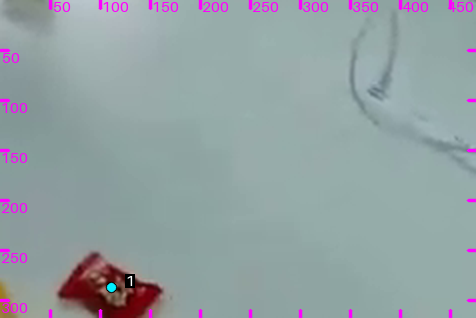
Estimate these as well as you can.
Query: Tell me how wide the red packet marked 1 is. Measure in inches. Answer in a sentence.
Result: The real width of the red packet marked 1 is roughly 0.9 inches.
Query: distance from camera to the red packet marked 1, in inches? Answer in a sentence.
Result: By my estimate, the red packet marked 1 is 7.2 inches from the camera.
